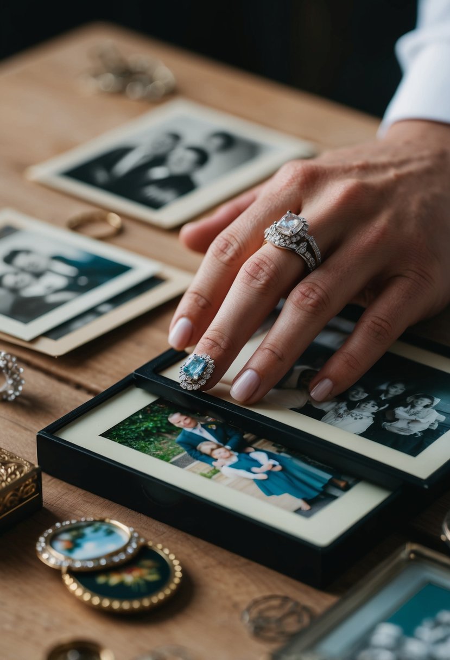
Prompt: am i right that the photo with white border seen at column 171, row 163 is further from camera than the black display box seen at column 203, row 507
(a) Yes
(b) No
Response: a

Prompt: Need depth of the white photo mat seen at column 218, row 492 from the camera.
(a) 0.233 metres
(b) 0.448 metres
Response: b

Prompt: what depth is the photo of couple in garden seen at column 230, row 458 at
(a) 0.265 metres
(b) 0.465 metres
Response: b

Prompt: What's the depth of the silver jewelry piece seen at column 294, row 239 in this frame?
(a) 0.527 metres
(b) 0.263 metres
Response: a

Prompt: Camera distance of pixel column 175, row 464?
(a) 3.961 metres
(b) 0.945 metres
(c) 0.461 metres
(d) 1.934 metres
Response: c

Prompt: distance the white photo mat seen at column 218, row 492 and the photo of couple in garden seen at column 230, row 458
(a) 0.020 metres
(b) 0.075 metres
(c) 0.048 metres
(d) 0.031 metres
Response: a

